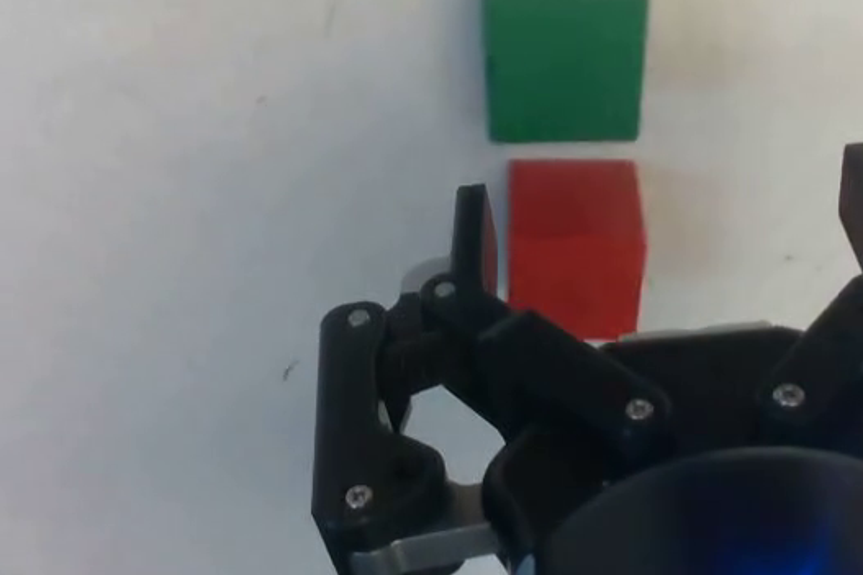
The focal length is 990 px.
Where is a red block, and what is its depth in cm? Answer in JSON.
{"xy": [573, 243], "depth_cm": 34.5}
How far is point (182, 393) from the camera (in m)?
0.465
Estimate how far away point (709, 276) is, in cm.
42.0
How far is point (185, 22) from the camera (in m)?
0.343
